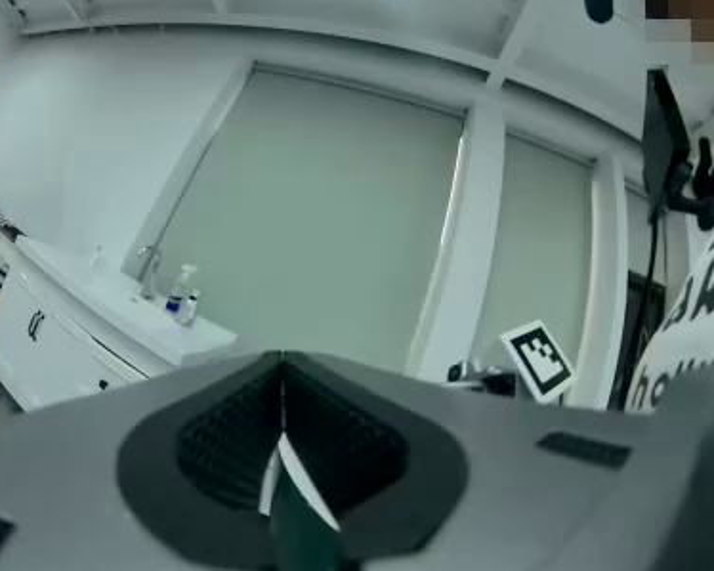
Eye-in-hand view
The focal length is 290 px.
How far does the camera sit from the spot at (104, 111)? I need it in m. 1.34 m.
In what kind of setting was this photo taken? The photo was taken indoors, in a room with white walls and a white counter fitted with a faucet.
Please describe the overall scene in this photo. The photo shows a tilted, wide-angle view of a pale room, with a dark gripper in the foreground. On the left is a white counter with a faucet and bottles, and large covered panels resembling windows with lowered blinds fill the middle. On the right are a square black-and-white marker, a dark device on a mount and part of a white item with black lettering.
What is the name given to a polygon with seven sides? A heptagon.
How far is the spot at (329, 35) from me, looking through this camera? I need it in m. 1.54 m.
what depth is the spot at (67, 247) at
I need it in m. 1.22 m.
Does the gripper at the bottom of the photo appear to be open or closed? The gripper appears to be closed, as its two dark jaws meet along a central line.
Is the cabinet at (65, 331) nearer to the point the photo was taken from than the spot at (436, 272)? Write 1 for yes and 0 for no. 1
